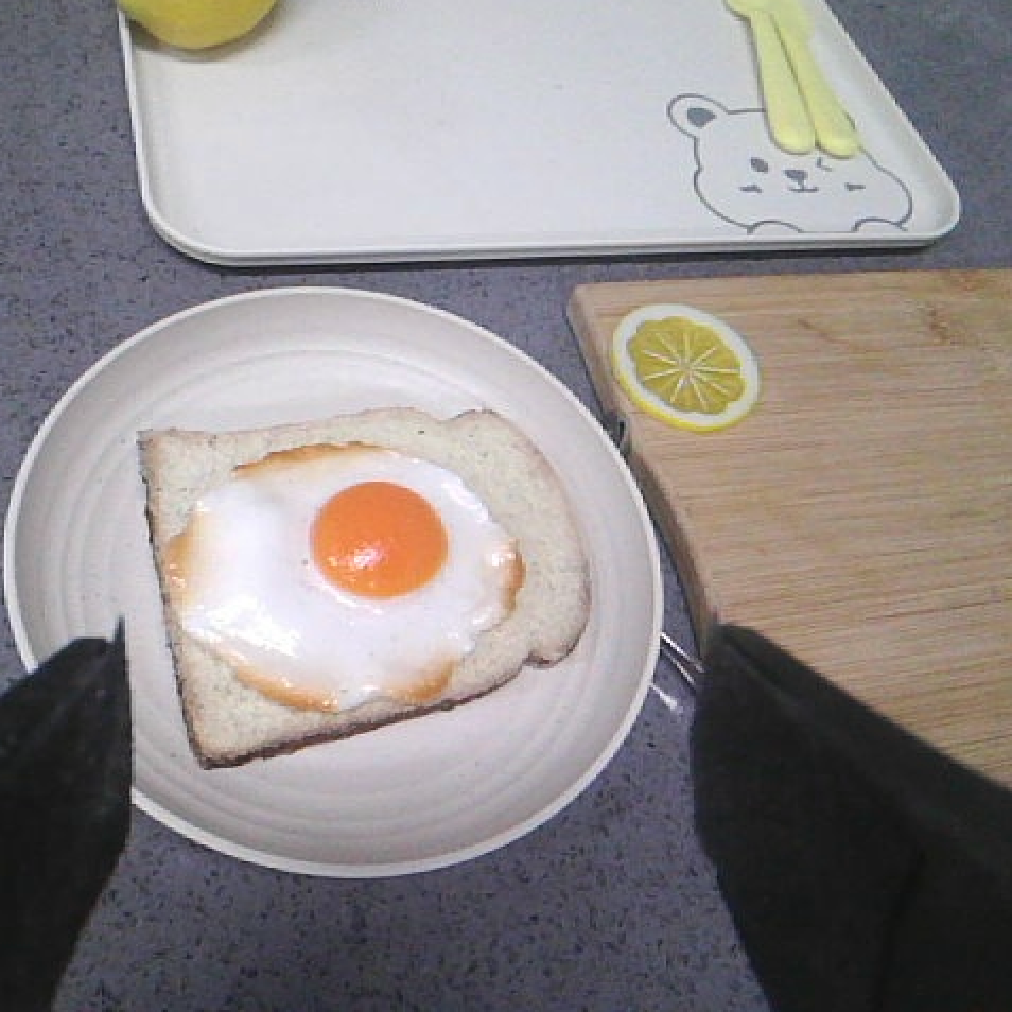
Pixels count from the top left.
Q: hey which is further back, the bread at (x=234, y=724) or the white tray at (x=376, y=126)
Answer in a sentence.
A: Comparing the white tray at (x=376, y=126) and the bread at (x=234, y=724), the more distant object is the white tray.
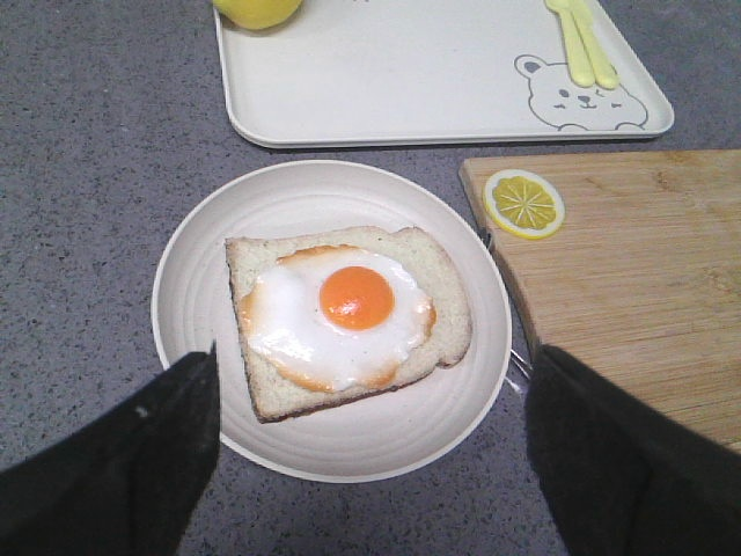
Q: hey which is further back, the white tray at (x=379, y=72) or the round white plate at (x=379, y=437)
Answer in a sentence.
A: Comparing the round white plate at (x=379, y=437) and the white tray at (x=379, y=72), the more distant object is the white tray.
